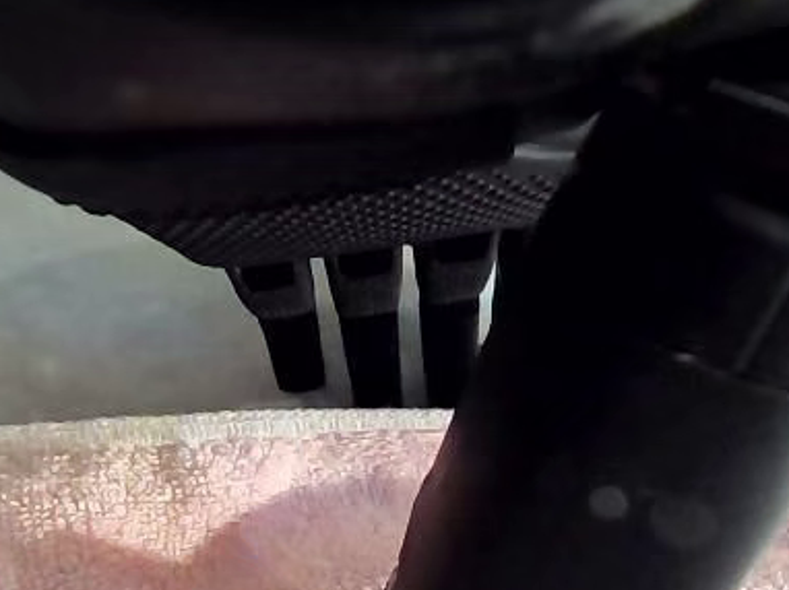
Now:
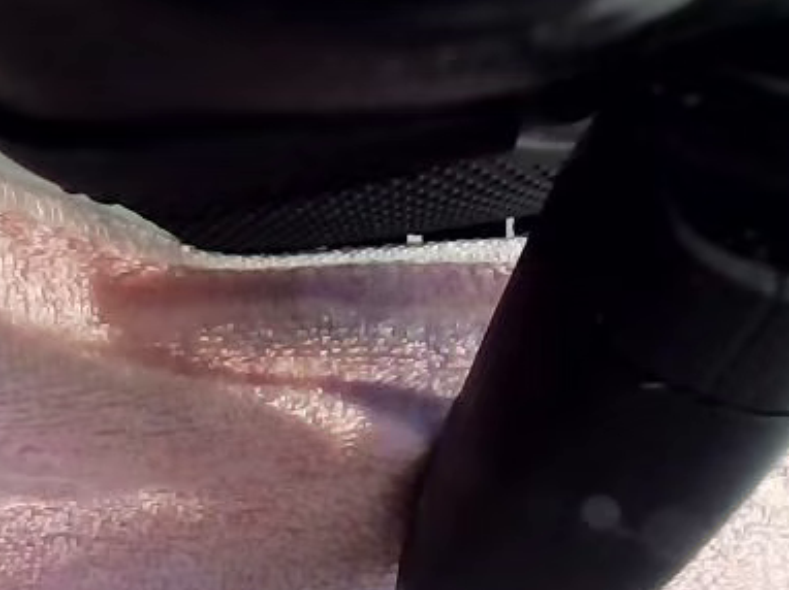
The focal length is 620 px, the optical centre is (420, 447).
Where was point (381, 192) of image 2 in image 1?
on the gripper
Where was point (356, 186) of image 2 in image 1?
on the gripper
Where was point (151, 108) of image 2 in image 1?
on the gripper
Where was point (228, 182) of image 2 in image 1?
on the gripper
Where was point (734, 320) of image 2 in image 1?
on the gripper
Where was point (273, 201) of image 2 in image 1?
on the gripper
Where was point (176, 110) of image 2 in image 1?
on the gripper
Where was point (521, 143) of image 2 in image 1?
on the gripper
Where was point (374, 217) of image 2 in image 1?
on the gripper
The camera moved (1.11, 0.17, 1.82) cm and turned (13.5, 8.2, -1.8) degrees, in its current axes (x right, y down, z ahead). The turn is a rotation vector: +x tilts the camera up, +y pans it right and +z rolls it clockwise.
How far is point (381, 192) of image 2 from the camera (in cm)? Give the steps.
Match in image 1: it moves with the camera, so can't triangulate
Estimated depth ≈ 6.3 cm
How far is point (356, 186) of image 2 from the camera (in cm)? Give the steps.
Match in image 1: it moves with the camera, so can't triangulate
Estimated depth ≈ 6.1 cm
